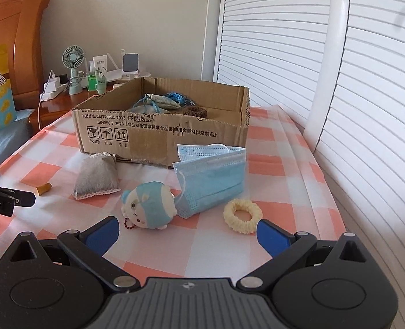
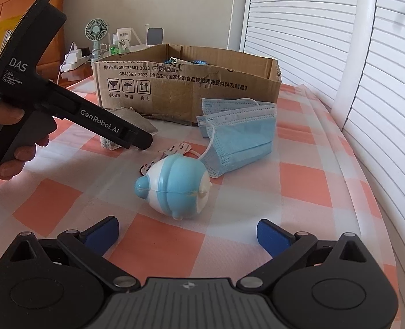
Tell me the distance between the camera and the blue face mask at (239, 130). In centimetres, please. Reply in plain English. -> That's 20.8 cm.
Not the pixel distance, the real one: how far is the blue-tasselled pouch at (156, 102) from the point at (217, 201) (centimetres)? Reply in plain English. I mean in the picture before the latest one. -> ~26.4 cm
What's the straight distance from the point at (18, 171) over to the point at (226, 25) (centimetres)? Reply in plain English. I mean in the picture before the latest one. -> Estimated: 97.7 cm.
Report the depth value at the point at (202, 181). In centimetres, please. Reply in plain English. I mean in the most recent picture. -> Looks like 13.6 cm.
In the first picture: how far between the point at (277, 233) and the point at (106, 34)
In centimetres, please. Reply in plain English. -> I'd say 108.7 cm.
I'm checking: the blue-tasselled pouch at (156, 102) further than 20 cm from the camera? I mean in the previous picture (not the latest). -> yes
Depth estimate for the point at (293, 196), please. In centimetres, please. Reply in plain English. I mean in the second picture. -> Close to 18.4 cm.
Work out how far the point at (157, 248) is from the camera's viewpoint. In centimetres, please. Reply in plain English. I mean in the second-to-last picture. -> The camera is 19.1 cm from the point at (157, 248).
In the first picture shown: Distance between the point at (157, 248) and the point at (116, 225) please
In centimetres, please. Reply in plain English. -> My estimate is 8.1 cm.
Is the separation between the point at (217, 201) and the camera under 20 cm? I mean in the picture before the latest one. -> no
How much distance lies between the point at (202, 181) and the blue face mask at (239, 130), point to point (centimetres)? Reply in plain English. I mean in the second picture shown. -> It's about 9.1 cm.
